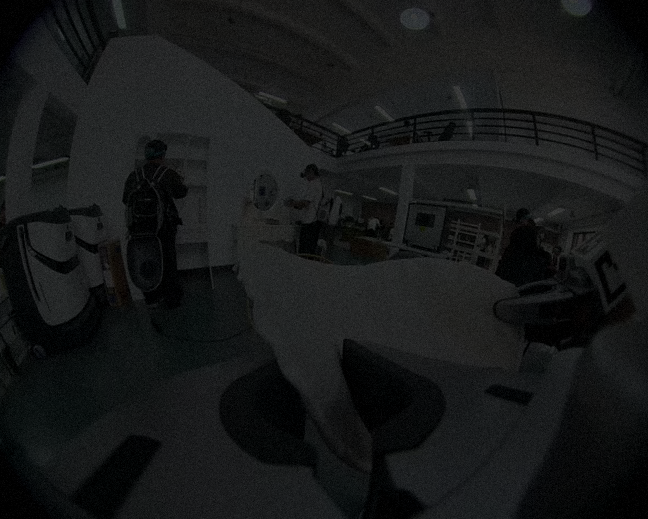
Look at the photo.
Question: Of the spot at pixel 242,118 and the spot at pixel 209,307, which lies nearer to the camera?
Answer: the spot at pixel 209,307

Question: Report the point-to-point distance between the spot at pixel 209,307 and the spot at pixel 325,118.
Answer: 7.6 m

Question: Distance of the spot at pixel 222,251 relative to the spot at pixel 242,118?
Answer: 2.0 m

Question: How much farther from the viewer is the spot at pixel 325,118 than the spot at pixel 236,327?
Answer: 4.3 m

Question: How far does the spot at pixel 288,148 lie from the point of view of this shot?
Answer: 2.4 m

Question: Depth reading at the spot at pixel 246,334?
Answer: 1.2 m

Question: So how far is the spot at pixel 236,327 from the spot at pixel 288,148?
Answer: 2.7 m

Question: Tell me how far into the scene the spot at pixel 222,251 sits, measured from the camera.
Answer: 2.3 m

